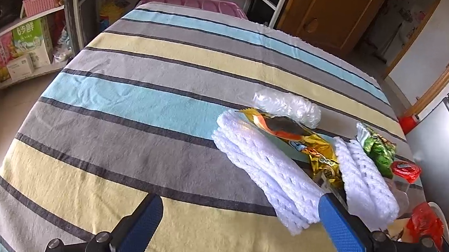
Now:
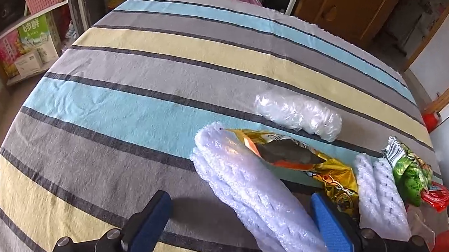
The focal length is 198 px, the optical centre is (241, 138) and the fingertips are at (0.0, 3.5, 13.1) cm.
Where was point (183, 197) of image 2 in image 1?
[204, 167]
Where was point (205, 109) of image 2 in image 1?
[215, 103]
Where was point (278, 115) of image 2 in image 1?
[272, 107]
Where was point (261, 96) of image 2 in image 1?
[259, 93]
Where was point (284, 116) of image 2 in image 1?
[276, 108]
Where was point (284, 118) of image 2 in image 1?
[276, 110]
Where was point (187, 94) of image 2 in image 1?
[200, 91]
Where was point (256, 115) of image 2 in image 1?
[254, 108]
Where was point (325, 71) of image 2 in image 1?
[306, 77]
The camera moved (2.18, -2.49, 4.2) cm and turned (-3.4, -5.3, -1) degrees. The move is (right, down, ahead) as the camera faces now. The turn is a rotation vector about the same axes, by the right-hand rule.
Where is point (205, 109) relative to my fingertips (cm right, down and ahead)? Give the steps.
Same point in image 1: (215, 103)
Lens distortion: small
With the camera's turn undone = (215, 103) rotated by (3.4, 5.3, 1) degrees = (234, 91)
Shift in x = 234 − 205 = 29 px
Pixels from centre = 234 − 241 = -7 px
Depth = (focal length × move right − pixels from centre × move ahead) ÷ shift = (198 × 2.18 − (-7) × 4.2) ÷ 29 = (431.64 − (-29.4)) ÷ 29 = 461.04 ÷ 29 = 15.9 cm
Right of the camera = (x − centre x) × depth ÷ focal length = (205 − 241) × 15.9 ÷ 198 = -2.9 cm
Down from the camera = (y − centre y) × depth ÷ focal length = (109 − 138) × 15.9 ÷ 198 = -2.3 cm
Offset = (right, down, depth) − fingertips = (-2.9, -2.3, 15.9) − (0.0, 3.5, 13.1) = (-2.9, -5.8, 2.8) cm
If I closed now, would that point be between the fingertips? no
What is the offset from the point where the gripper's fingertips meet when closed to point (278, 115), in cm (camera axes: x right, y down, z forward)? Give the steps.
Same point in image 1: (272, 107)
Lens distortion: small
With the camera's turn undone = (272, 107) rotated by (3.4, 5.3, 1) degrees = (292, 95)
Shift in y = 95 − 115 = -20 px
Pixels from centre = 95 − 138 = -43 px
Depth = (focal length × move down − pixels from centre × move ahead) ÷ shift = (198 × (-2.49) − (-43) × 4.2) ÷ (-20) = (-493.02 − (-180.6)) ÷ (-20) = -312.42 ÷ (-20) = 15.6 cm
Right of the camera = (x − centre x) × depth ÷ focal length = (278 − 241) × 15.6 ÷ 198 = 2.9 cm
Down from the camera = (y − centre y) × depth ÷ focal length = (115 − 138) × 15.6 ÷ 198 = -1.8 cm
Offset = (right, down, depth) − fingertips = (2.9, -1.8, 15.6) − (0.0, 3.5, 13.1) = (2.9, -5.3, 2.5) cm
If I closed now, would that point be between the fingertips? no
